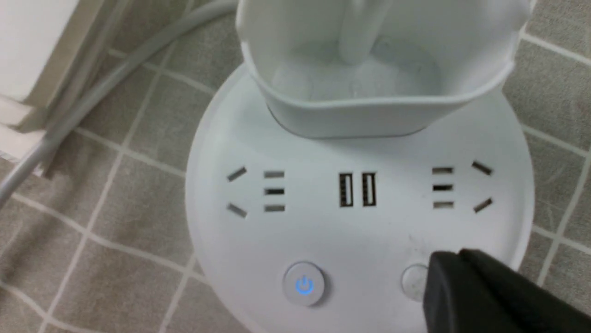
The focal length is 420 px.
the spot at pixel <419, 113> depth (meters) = 0.12
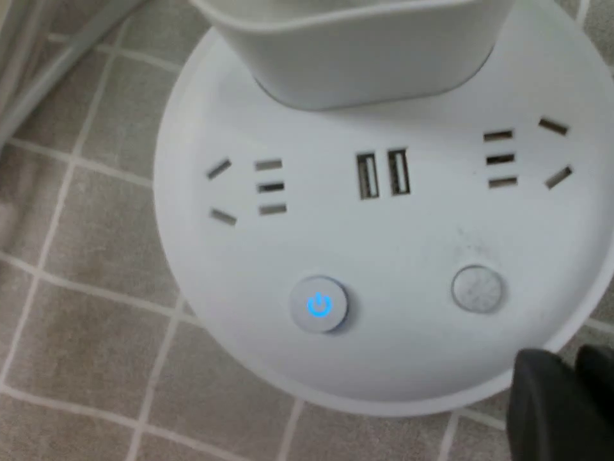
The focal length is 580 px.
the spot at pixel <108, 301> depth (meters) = 0.20
